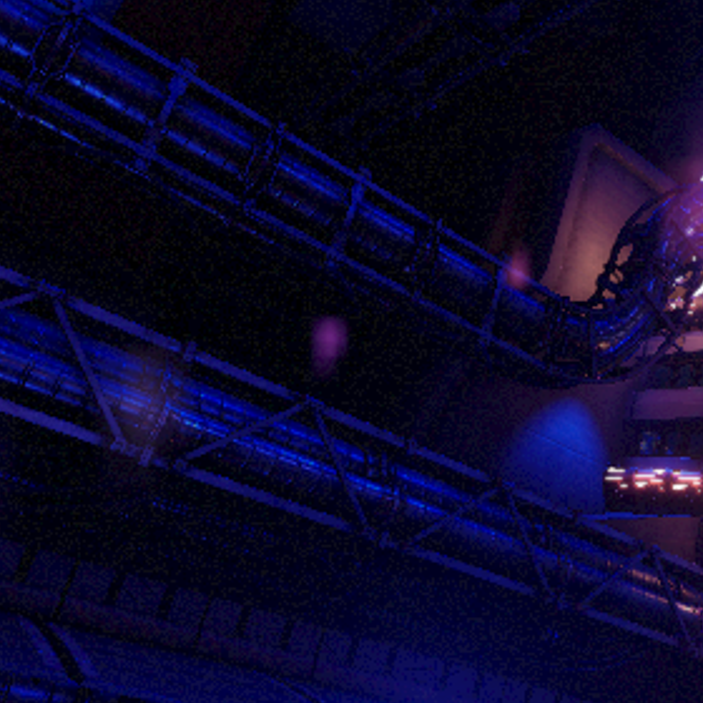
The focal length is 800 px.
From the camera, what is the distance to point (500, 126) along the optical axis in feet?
200

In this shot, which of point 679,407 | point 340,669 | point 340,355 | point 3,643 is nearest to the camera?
point 3,643

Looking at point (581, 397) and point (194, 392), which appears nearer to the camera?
point (194, 392)

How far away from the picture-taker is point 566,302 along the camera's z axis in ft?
77.4

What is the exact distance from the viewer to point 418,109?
28378 mm

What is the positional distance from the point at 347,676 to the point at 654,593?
8156mm

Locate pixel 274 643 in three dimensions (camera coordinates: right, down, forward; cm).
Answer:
(-138, 574, 1663)

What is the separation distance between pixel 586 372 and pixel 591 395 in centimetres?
889

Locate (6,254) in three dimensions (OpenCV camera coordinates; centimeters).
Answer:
(-1019, -303, 2541)

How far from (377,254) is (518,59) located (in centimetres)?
4785

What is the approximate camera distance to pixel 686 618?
66.5 feet

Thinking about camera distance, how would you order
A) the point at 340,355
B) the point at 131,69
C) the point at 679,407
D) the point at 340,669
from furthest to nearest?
the point at 340,355
the point at 679,407
the point at 131,69
the point at 340,669

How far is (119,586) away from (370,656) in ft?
18.2

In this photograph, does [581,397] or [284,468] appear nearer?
[284,468]

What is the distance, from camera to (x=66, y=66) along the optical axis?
17.5 meters

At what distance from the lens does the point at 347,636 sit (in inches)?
684

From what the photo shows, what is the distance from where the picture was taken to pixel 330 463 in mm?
16935

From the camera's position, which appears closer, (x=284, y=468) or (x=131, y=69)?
(x=284, y=468)

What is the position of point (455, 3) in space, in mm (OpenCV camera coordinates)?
(3166, -10235, 22716)

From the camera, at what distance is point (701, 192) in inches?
1103

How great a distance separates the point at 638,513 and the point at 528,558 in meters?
16.1

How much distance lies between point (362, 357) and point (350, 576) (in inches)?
1004

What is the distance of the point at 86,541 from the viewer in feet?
62.4
